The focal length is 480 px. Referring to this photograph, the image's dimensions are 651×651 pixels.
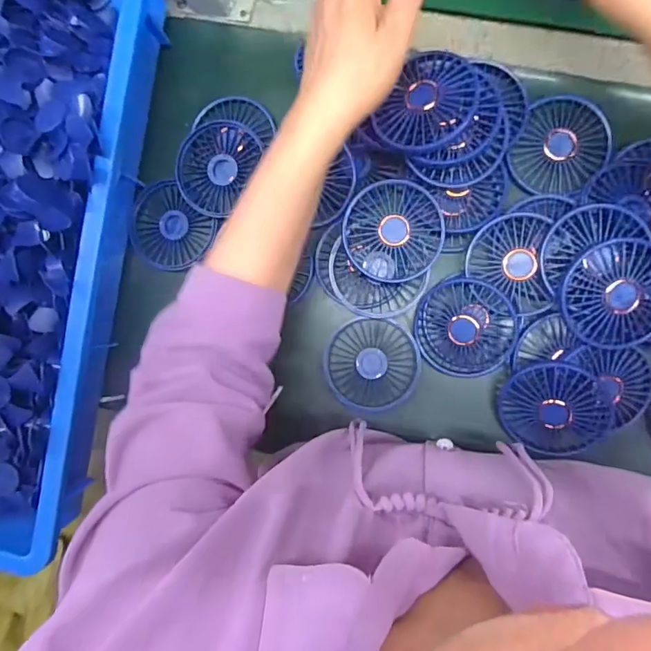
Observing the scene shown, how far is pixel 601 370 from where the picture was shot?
0.416 metres

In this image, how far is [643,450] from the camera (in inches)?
16.95

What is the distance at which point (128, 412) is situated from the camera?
0.321 meters

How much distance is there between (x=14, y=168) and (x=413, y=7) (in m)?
0.334

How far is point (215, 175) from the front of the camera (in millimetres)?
456

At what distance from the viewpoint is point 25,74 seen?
404 mm

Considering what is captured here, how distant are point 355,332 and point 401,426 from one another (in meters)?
0.099

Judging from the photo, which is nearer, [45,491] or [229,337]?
[229,337]

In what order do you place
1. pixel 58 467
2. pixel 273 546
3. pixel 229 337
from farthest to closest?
pixel 58 467, pixel 229 337, pixel 273 546

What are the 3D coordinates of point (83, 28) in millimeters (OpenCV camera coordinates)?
(-211, -260, 424)

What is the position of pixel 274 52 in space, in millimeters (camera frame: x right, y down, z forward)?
(-53, -285, 506)

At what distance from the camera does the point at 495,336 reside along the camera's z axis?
439mm

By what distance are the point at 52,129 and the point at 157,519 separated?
1.055 feet

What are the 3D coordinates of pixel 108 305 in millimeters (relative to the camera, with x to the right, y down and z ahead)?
(-205, -19, 459)

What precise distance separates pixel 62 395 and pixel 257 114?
0.307 metres

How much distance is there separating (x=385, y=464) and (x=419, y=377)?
0.438 feet

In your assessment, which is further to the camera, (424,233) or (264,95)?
(264,95)

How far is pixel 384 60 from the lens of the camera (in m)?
0.310

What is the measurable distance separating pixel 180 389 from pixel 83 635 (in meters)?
0.152

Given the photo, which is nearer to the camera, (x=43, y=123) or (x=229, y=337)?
(x=229, y=337)

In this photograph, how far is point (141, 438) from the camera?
312 millimetres

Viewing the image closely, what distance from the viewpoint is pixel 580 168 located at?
41.8 centimetres

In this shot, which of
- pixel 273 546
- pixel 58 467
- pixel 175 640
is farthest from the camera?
pixel 58 467
